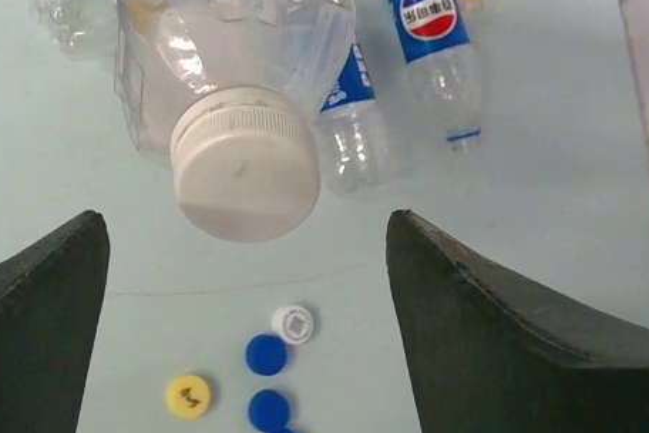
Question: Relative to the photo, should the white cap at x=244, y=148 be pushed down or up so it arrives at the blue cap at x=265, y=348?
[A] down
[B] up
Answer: [A]

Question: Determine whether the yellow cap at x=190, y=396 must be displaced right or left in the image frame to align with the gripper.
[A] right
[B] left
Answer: [A]

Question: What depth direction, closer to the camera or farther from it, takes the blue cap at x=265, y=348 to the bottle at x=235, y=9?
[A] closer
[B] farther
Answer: [A]

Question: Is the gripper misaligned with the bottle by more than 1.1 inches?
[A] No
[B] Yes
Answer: [A]

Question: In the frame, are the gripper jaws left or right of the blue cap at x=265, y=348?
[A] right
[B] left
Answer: [B]

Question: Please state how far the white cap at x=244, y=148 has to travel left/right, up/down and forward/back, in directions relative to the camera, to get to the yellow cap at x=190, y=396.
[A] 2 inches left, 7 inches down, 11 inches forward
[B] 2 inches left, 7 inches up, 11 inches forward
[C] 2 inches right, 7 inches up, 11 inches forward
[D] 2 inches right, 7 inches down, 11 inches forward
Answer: [A]

